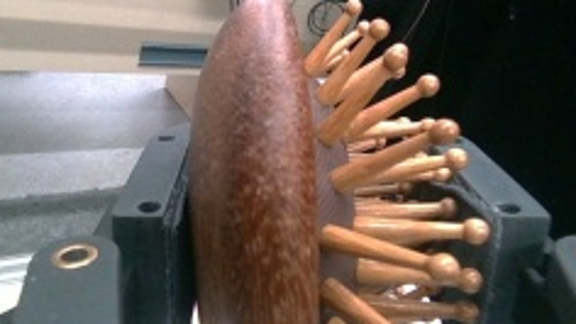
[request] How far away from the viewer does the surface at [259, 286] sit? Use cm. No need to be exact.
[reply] 7 cm, roughly.
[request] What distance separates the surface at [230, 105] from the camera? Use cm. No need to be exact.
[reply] Roughly 7 cm.
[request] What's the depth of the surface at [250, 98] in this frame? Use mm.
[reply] I'd estimate 72 mm.
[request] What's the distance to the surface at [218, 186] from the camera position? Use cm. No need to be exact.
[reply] 7 cm or so.
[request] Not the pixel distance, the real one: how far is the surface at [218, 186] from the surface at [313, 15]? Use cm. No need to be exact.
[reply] approx 154 cm
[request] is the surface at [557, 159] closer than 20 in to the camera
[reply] No.
